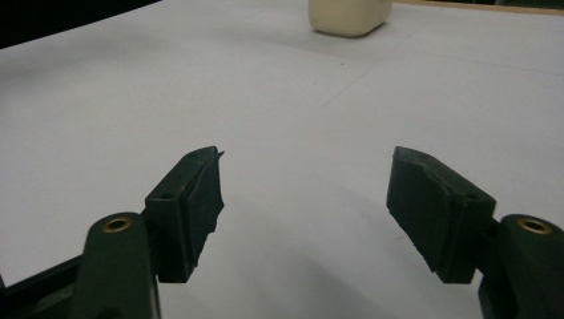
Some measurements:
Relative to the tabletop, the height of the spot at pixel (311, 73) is 0.0 centimetres.
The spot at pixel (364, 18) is 2.1 centimetres above the tabletop.
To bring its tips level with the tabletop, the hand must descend 4.4 centimetres.
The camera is 12.4 centimetres above the tabletop.
